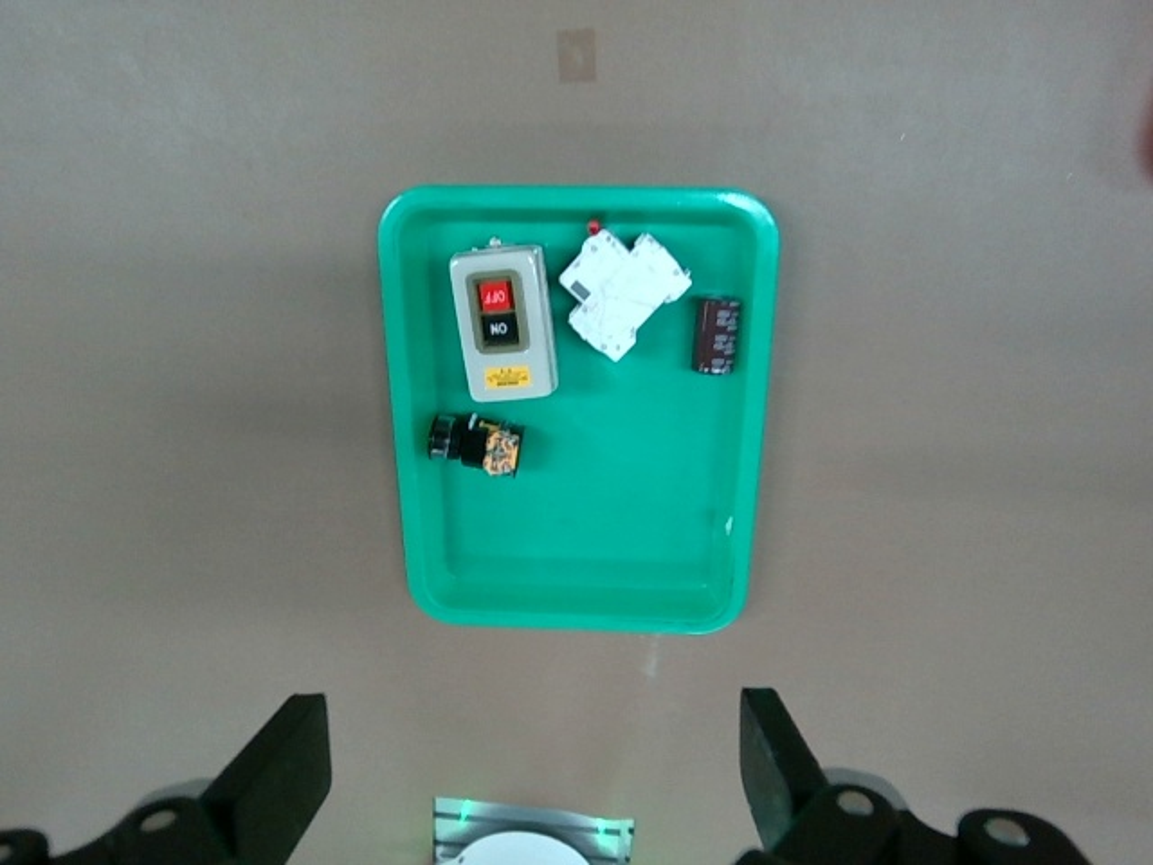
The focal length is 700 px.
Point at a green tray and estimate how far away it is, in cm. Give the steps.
Position in the image: (618, 530)
Opposite edges: (574, 628), (578, 189)
Size in pixels = sqrt((578 - 574)^2 + (628 - 189)^2) = 439 px
Actual size: about 33.0 cm
Distance = focal length * actual size / size in pixels = 700 * 33.0 / 439 = 52.6 cm
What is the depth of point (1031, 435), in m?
0.51
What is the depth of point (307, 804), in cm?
13.8
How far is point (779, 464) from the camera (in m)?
0.53
